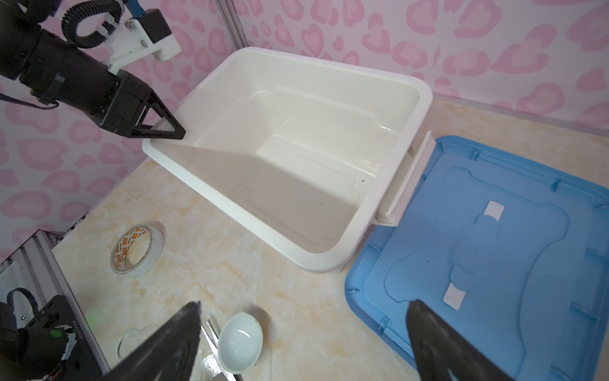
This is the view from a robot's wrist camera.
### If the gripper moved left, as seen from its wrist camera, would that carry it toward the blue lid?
no

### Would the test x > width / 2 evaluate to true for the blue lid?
yes

